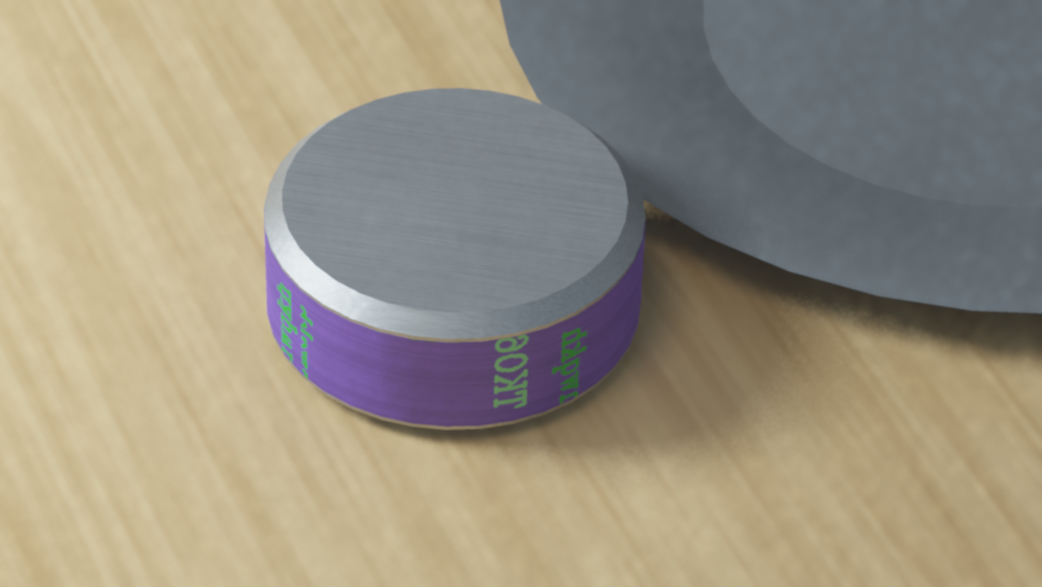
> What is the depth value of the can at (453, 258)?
0.834 m
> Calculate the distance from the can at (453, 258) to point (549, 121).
0.052 m
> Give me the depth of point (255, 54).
0.942 m
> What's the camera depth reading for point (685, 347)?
0.866 m
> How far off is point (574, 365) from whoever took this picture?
0.839 m
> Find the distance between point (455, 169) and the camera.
0.857 m
